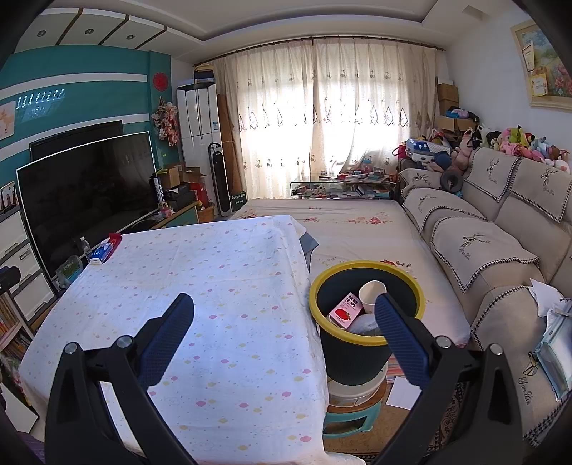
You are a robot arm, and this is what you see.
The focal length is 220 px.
- camera range to the spot at <245, 153>: 291.7 cm
- farther one between the spot at <133, 151> and the spot at <189, 245>: the spot at <133, 151>
- the spot at <100, 183> depth value: 135.5 cm
- closer one (the spot at <409, 301>, the spot at <199, 368>): the spot at <199, 368>
- the spot at <345, 322> observed depth: 40.5 cm
- direct distance the spot at <189, 245>–the spot at <133, 151>: 183.0 cm
